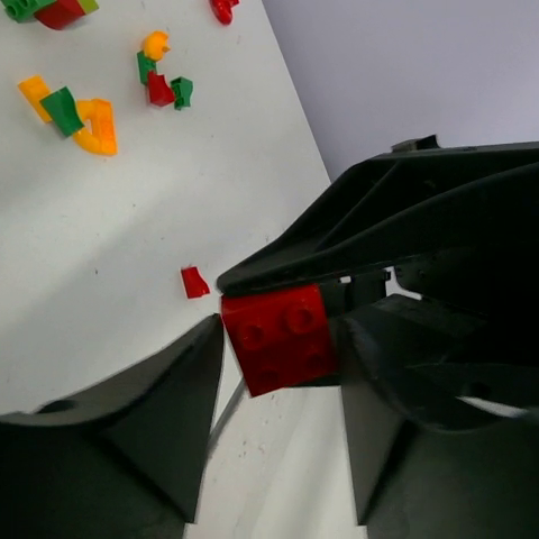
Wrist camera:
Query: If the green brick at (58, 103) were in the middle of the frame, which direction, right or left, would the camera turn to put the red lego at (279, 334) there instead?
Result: right
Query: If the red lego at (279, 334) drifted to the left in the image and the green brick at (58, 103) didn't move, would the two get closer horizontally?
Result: yes
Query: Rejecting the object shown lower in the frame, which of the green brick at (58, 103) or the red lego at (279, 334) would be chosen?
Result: the green brick
